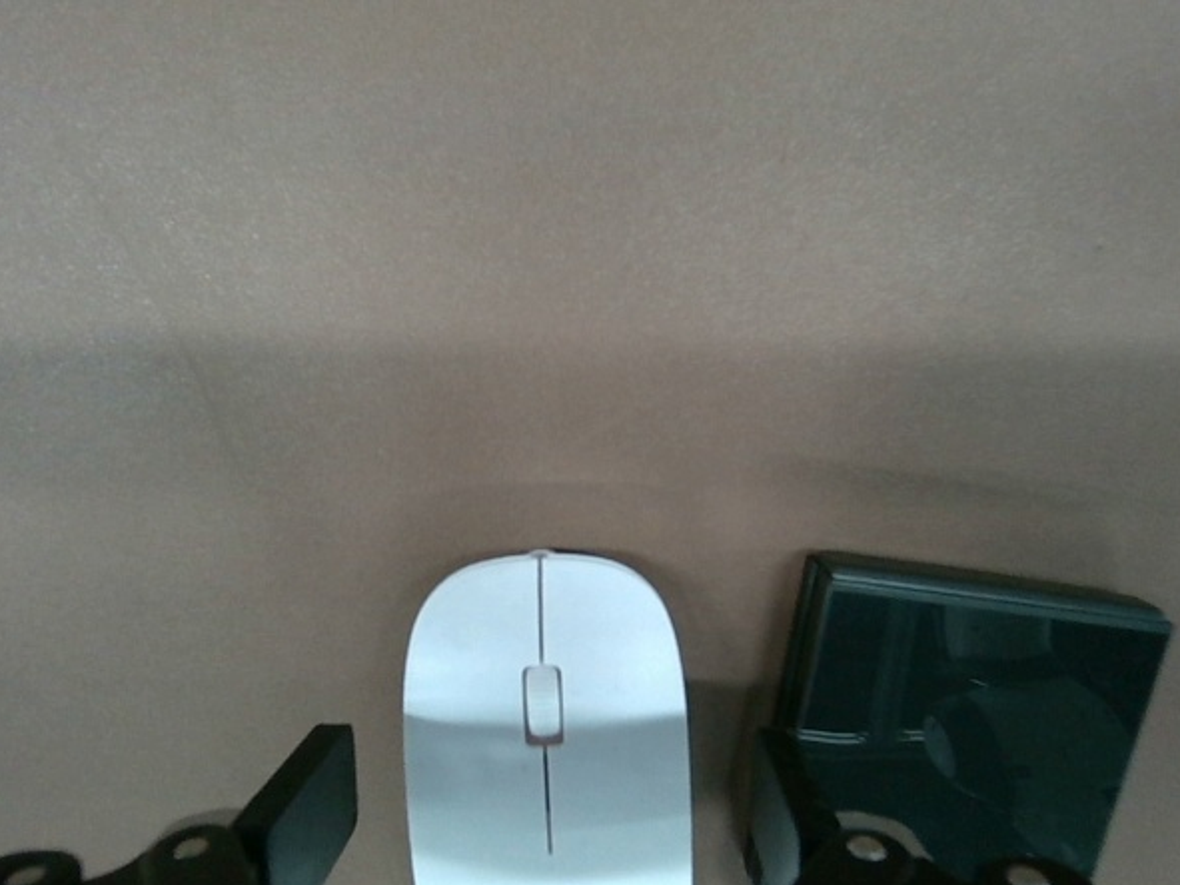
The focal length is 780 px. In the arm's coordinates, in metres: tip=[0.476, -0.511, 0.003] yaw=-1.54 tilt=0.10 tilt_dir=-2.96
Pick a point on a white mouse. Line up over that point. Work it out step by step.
White mouse: pixel (540, 750)
Spot straight below the gripper: (552, 780)
Offset right in the image: about -0.001 m
Offset up in the image: about 0.017 m
Image right, in the arm's axes = (cos(yaw), sin(yaw)) = (cos(-1.54), sin(-1.54)) = (0.031, -1.000)
Image up, in the arm's axes = (-sin(yaw), cos(yaw)) = (1.000, 0.031)
Move = offset right * image right + offset up * image up = -0.001 * (0.031, -1.000) + 0.017 * (1.000, 0.031) = (0.017, 0.002) m
Target = tip + move = (0.476, -0.511) + (0.017, 0.002) = (0.493, -0.509) m
Length of the move = sqrt(0.017^2 + 0.002^2) = 0.017 m
Lined up before moving (within 0.02 m)? 0.017 < 0.02, so yes
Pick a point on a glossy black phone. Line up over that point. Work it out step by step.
Glossy black phone: pixel (979, 704)
Spot straight below the gripper: (552, 780)
Offset right in the image: about 0.089 m
Offset up in the image: about 0.017 m
Image right, in the arm's axes = (cos(yaw), sin(yaw)) = (cos(-1.54), sin(-1.54)) = (0.031, -1.000)
Image up, in the arm's axes = (-sin(yaw), cos(yaw)) = (1.000, 0.031)
Move = offset right * image right + offset up * image up = 0.089 * (0.031, -1.000) + 0.017 * (1.000, 0.031) = (0.020, -0.088) m
Target = tip + move = (0.476, -0.511) + (0.020, -0.088) = (0.496, -0.599) m
Length of the move = sqrt(0.020^2 + (-0.088)^2) = 0.090 m
Lined up before moving (within 0.02 m)? 0.090 >= 0.02, so no
